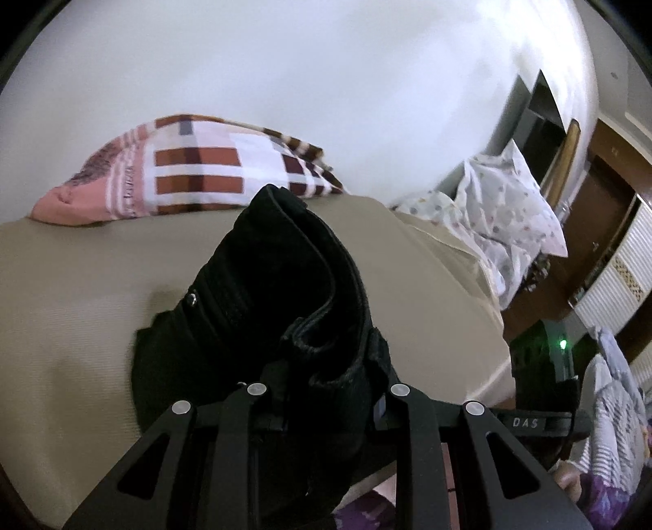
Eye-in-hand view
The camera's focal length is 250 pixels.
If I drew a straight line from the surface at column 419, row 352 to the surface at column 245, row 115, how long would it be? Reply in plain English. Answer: I get 618 mm.
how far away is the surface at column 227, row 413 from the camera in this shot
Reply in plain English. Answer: The surface at column 227, row 413 sits about 68 mm away.
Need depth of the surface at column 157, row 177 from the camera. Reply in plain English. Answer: I'd say 330 mm.
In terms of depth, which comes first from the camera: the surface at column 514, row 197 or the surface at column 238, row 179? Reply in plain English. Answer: Pretty sure it's the surface at column 238, row 179.
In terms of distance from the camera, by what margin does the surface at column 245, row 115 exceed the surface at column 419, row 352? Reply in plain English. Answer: by 145 mm
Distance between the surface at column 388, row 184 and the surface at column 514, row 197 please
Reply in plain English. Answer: Around 556 mm, point to point.
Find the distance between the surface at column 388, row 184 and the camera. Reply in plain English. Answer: It's 838 mm away.
